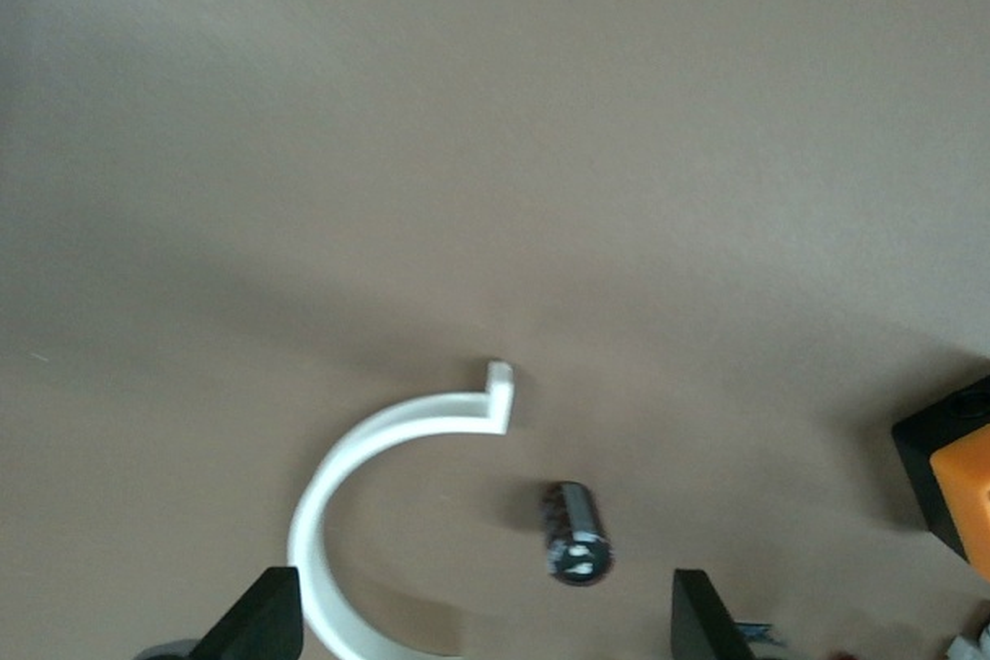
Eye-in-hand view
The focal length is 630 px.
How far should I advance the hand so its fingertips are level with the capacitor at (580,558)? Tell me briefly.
The capacitor at (580,558): 4.3 in.
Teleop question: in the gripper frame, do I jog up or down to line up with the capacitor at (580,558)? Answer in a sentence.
Go down.
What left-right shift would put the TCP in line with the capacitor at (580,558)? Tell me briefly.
About 1.3 in right, I think.
